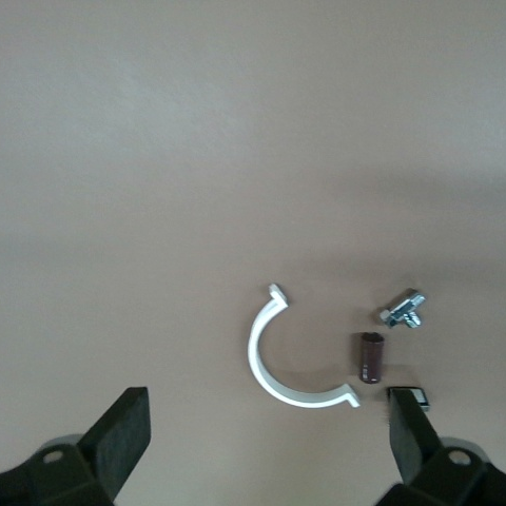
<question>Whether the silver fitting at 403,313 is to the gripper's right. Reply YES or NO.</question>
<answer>YES</answer>
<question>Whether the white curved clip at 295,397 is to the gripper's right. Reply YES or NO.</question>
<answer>YES</answer>
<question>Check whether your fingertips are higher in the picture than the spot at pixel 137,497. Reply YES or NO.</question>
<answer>YES.</answer>
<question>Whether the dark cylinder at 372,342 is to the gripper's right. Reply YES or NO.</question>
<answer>YES</answer>
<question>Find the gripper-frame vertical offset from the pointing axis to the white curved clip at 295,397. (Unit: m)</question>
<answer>The gripper should go 0.162 meters down.</answer>
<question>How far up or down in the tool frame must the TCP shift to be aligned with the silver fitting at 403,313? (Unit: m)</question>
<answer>It's 0.039 meters down.</answer>
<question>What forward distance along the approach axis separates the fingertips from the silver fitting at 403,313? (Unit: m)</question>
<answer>Around 0.350 meters to go.</answer>
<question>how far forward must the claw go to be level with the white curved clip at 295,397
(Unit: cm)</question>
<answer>Close to 37.6 centimeters.</answer>
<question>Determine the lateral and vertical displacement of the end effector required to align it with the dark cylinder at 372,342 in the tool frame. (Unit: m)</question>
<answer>Move 0.109 meters right and 0.078 meters down.</answer>
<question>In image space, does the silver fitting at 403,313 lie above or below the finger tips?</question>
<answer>The silver fitting at 403,313 appears above the finger tips in the image.</answer>
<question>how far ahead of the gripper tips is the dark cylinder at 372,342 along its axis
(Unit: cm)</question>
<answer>35.4 centimeters more.</answer>
